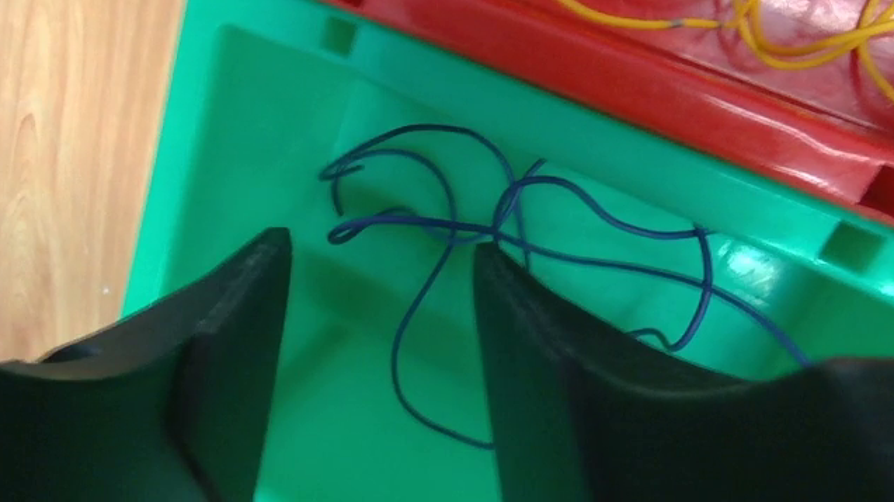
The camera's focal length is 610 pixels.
- How far to the left or right of where the gripper is pointing is the red plastic bin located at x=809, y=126 (inches)?
= right: 2.5
- In this picture, how far from the camera is the red plastic bin (inches)? Digits only.
= 3.4
